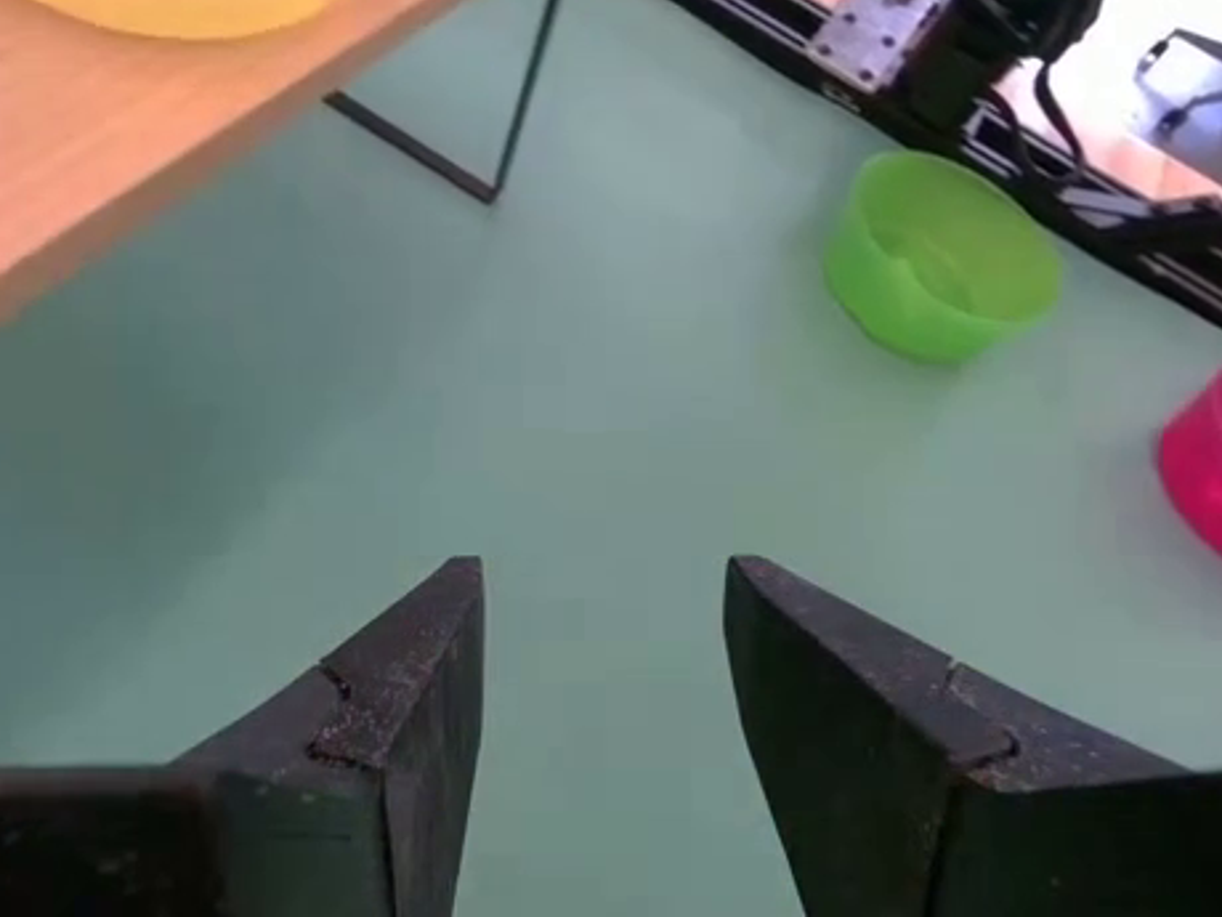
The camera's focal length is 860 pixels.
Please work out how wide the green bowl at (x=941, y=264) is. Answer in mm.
About 119 mm.
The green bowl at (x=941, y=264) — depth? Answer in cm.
About 49.2 cm.
